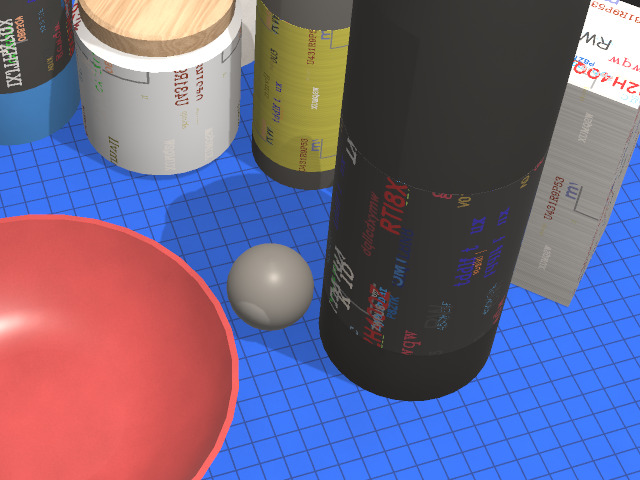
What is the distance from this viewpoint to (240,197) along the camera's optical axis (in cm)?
74.0

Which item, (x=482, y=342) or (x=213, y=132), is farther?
(x=213, y=132)

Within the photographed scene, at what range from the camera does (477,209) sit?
556mm

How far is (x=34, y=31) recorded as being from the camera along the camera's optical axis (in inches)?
27.47

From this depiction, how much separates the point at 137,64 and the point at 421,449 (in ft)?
0.760

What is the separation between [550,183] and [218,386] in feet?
0.595

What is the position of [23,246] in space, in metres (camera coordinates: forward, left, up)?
(0.672, 0.144, -0.003)

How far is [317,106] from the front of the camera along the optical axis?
0.695 metres

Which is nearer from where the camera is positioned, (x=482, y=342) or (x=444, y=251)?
(x=444, y=251)

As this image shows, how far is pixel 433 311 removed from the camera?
1.997ft

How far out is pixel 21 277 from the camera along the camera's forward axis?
674mm

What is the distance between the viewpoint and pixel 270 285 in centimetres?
65.7

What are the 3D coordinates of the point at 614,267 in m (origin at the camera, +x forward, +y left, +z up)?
(0.726, -0.155, -0.014)

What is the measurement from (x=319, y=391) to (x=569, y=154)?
6.47 inches

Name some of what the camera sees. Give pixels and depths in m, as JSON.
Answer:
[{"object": "ball", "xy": [270, 286], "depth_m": 0.657}]

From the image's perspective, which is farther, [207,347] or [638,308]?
[638,308]

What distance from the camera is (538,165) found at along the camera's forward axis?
561mm

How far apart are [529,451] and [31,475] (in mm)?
232
